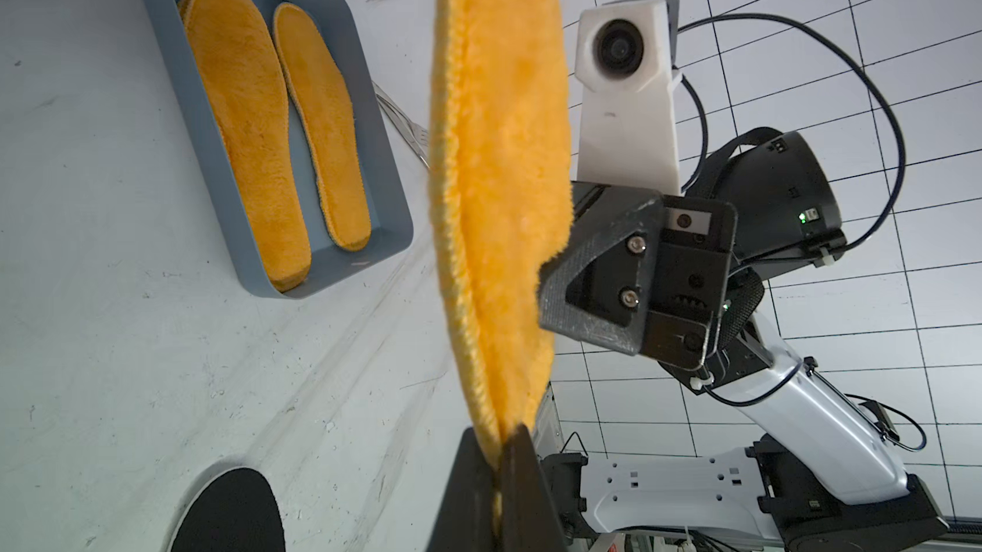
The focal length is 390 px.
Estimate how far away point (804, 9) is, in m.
0.599
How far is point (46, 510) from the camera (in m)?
0.199
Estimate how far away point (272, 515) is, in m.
0.290
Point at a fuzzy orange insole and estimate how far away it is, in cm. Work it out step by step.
Position in the image: (224, 22)
Edge pixels: (223, 140), (288, 119)
Size in the image = sqrt((288 - 223)**2 + (140 - 119)**2) = 68 px
Physical size ~ 5.7 cm
Depth = focal length * physical size / size in the image = 390 * 5.7 / 68 = 32.7 cm
